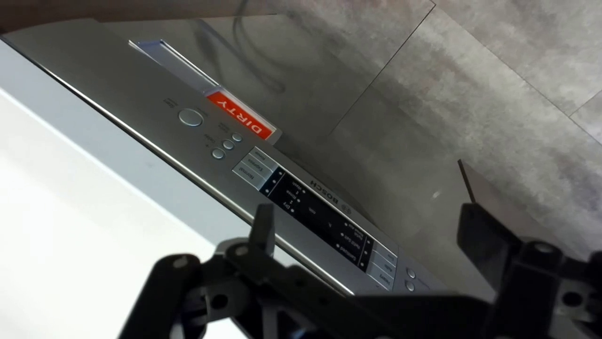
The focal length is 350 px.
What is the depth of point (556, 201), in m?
1.00
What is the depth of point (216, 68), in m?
0.45
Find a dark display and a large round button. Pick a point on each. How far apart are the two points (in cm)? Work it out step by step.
Dark display: pixel (315, 216), depth ≈ 31.5 cm
Large round button: pixel (190, 117), depth ≈ 30.9 cm
Offset in the image plane ≈ 14.3 cm
Depth offset = 31.5 - 30.9 = 0.6 cm
Total distance = √(offset in the image plane² + depth offset²) = √(14.3² + 0.6²) = 14.3 cm
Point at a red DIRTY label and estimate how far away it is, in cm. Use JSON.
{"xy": [241, 115], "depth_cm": 37.7}
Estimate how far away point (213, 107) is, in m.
0.34
